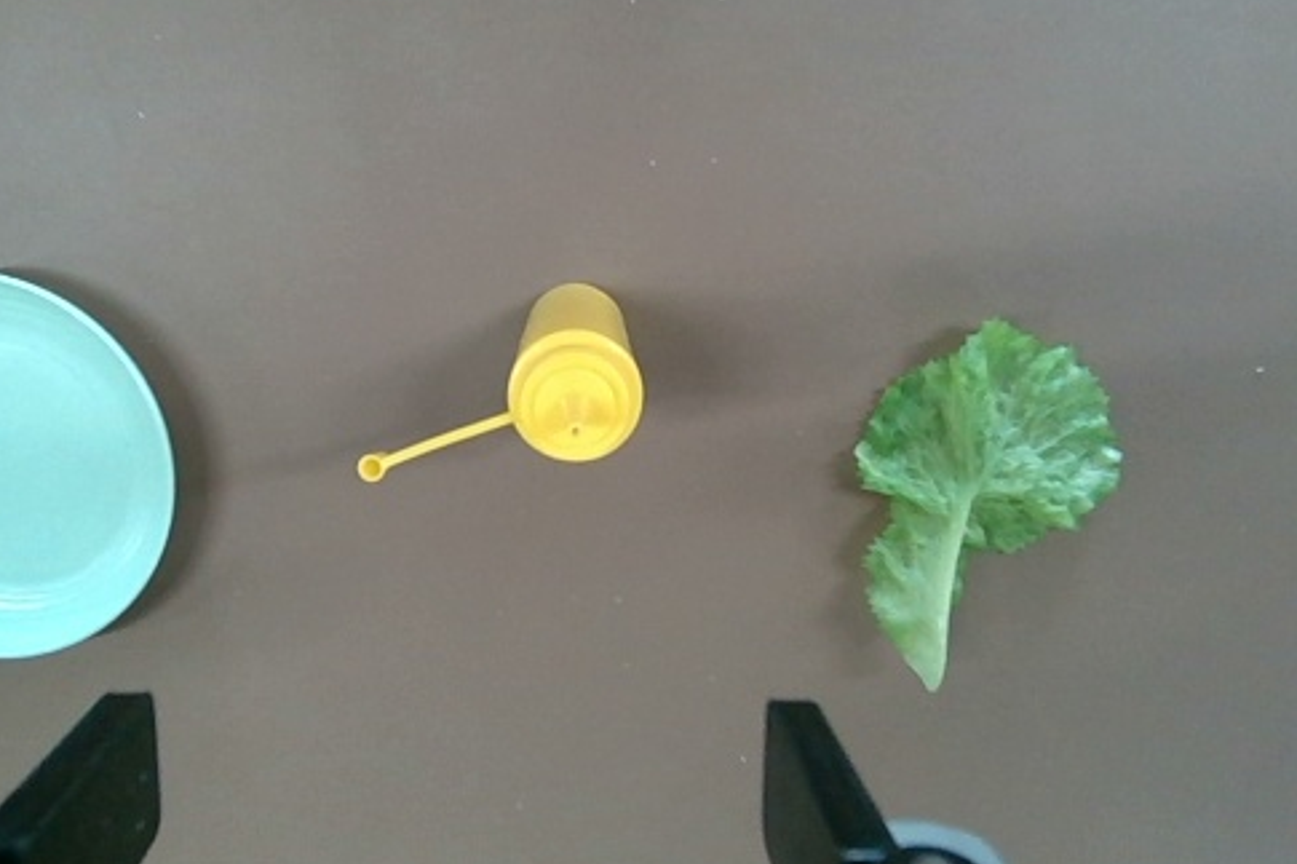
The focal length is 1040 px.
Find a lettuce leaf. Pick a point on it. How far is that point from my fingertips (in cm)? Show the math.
Where the fingertips would meet: at (471, 724), depth ≈ 16.4 cm
Lettuce leaf: at (988, 466), depth ≈ 48.3 cm
Forward = object depth - fingertip depth = 48.3 - 16.4 = 31.9 cm
Right of the fingertips ≈ 22.1 cm
Down from the fingertips ≈ -0.4 cm
Total distance = √(forward² + right² + down²) = √(31.9² + 22.1² + (-0.4)²) = 38.8 cm
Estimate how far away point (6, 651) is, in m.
0.527
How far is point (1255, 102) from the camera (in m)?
0.467
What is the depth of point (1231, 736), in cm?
52.5
